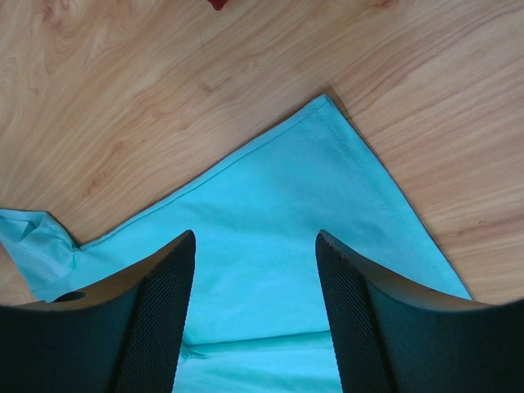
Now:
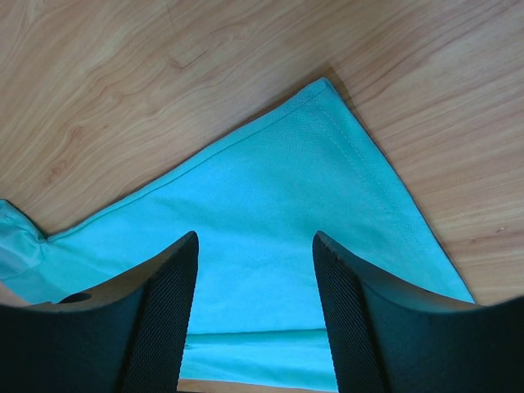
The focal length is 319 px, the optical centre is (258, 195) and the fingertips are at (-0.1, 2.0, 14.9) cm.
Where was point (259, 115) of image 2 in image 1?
[273, 126]
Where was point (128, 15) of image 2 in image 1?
[170, 50]
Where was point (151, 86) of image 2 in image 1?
[184, 105]
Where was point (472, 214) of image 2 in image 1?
[456, 207]
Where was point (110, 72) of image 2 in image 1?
[152, 95]
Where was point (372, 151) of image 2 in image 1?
[367, 153]
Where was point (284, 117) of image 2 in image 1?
[293, 126]
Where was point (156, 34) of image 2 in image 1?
[192, 64]
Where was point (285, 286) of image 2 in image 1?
[296, 287]
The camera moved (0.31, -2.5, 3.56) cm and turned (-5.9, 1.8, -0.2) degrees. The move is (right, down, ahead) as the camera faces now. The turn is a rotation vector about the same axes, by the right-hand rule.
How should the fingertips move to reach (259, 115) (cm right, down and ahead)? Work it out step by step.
Same point in image 1: (273, 126)
Lens distortion: small
Without the rotation = (273, 126) rotated by (5.9, -1.8, 0.2) degrees = (264, 91)
Shift in y = 91 - 115 = -24 px
Pixels from centre = 91 - 195 = -104 px
Depth = (focal length * move down - pixels from centre * move ahead) / shift = (319 * (-2.5) - (-104) * 3.56) / (-24) = (-797.5 - (-370.24)) / (-24) = -427.26 / (-24) = 17.8 cm
Right of the camera = (x - centre x) * depth / focal length = (259 - 258) * 17.8 / 319 = 0.1 cm
Down from the camera = (y - centre y) * depth / focal length = (115 - 195) * 17.8 / 319 = -4.5 cm
Offset = (right, down, depth) - fingertips = (0.1, -4.5, 17.8) - (-0.1, 2.0, 14.9) = (0.2, -6.5, 2.9) cm
Would the fingertips close on that exact spot? no
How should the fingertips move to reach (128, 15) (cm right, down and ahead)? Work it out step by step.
Same point in image 1: (170, 50)
Lens distortion: small
Without the rotation = (170, 50) rotated by (5.9, -1.8, 0.2) degrees = (155, 6)
Shift in x = 155 - 128 = 27 px
Pixels from centre = 155 - 258 = -103 px
Depth = (focal length * move right - pixels from centre * move ahead) / shift = (319 * 0.31 - (-103) * 3.56) / 27 = (98.89 - (-366.68)) / 27 = 465.57 / 27 = 17.2 cm
Right of the camera ~ -7.2 cm
Down from the camera ~ -9.8 cm
Offset = (right, down, depth) - fingertips = (-7.2, -9.8, 17.2) - (-0.1, 2.0, 14.9) = (-7.1, -11.8, 2.3) cm
Would the fingertips close on that exact spot? no
